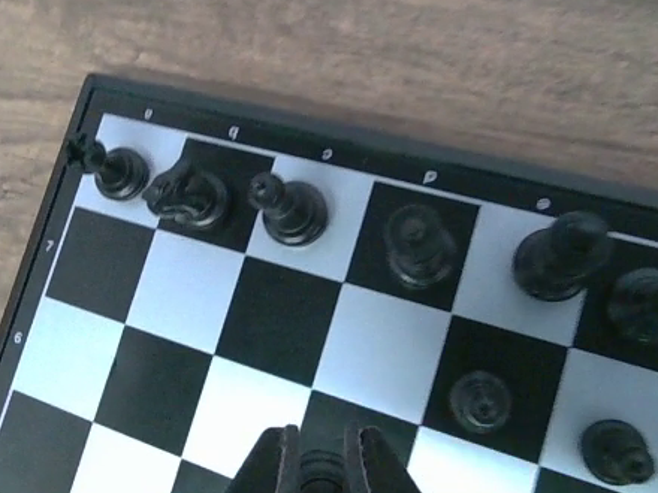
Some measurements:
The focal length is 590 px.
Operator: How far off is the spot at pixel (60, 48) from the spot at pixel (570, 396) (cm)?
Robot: Roughly 21.6 cm in a straight line.
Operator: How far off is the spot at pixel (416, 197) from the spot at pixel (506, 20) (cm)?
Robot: Roughly 7.1 cm in a straight line.
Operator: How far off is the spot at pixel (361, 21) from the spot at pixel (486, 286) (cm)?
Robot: Roughly 10.2 cm in a straight line.
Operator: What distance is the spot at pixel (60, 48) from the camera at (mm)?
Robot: About 224 mm.
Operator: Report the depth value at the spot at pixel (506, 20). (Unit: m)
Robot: Roughly 0.191 m.
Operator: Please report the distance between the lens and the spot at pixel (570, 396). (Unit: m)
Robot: Maybe 0.152 m.
